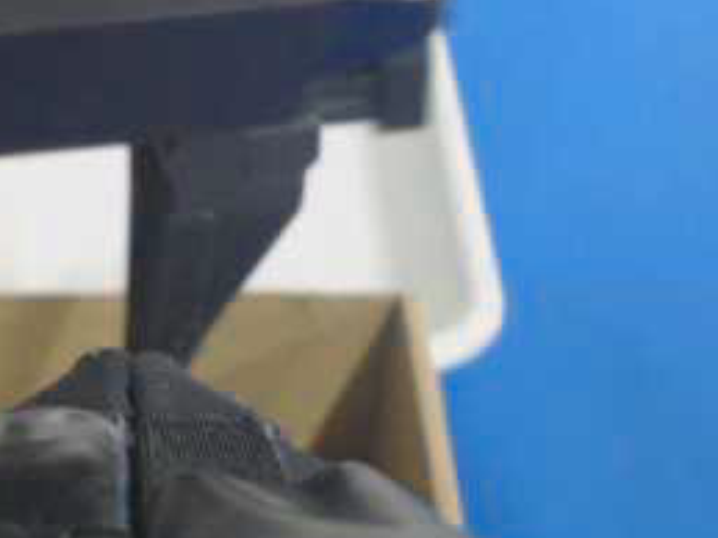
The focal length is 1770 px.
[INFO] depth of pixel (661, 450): 55.2 cm
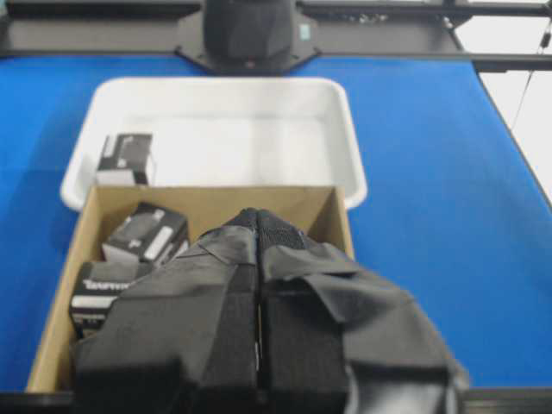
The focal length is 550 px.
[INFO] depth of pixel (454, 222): 55.4 cm
